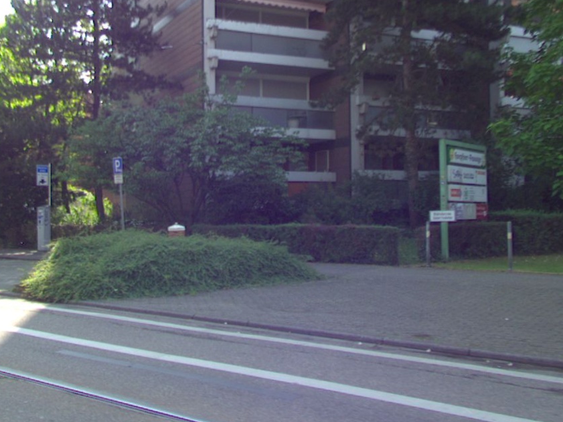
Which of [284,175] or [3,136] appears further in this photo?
[3,136]

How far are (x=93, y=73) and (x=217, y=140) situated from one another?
24.5 ft

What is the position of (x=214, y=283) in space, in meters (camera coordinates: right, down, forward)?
(-1.14, 1.20, 11.25)

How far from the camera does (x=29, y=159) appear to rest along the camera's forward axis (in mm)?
25620

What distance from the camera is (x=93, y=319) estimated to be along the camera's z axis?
9.41m

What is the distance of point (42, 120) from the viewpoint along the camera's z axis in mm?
22786

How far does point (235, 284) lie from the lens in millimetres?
11430

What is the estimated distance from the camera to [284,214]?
22653 millimetres

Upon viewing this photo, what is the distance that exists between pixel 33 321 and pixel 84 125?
52.0 ft

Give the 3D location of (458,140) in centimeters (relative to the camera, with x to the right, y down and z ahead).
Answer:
(576, -227, 2323)

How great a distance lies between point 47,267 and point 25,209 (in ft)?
28.8

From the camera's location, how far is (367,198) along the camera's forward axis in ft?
67.3

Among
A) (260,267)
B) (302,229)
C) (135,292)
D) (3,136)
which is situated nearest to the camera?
(135,292)

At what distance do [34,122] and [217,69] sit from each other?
23.8 ft

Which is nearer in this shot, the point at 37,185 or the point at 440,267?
the point at 440,267

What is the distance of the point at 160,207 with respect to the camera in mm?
28612

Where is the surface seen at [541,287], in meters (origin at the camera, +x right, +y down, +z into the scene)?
(4.34, 1.25, 12.13)

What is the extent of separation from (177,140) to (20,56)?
14.9 meters

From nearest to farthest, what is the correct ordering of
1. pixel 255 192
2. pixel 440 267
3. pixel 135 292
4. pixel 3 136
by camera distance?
1. pixel 135 292
2. pixel 440 267
3. pixel 255 192
4. pixel 3 136

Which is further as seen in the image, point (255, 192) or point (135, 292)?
point (255, 192)

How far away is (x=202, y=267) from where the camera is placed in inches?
449

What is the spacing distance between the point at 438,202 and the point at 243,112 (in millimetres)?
7233

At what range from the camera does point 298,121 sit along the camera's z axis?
19843mm
